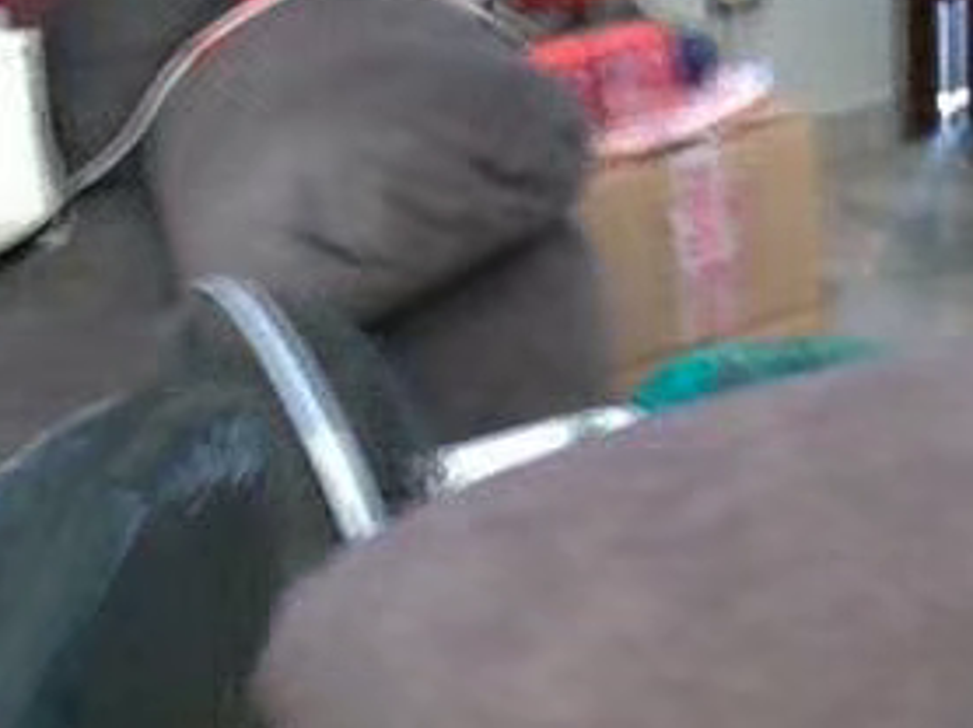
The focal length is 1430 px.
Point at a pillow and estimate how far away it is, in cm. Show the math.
Pixel: (369, 145)
Edge pixels: (170, 244), (522, 63)
Size in the image = sqrt((522 - 170)^2 + (244 - 63)^2) = 396 px
Physical size ≈ 26.0 cm
Distance = focal length * physical size / size in the image = 1430 * 26.0 / 396 = 93.9 cm
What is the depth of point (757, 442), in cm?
48.2
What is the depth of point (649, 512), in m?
0.459
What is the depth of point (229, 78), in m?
1.071
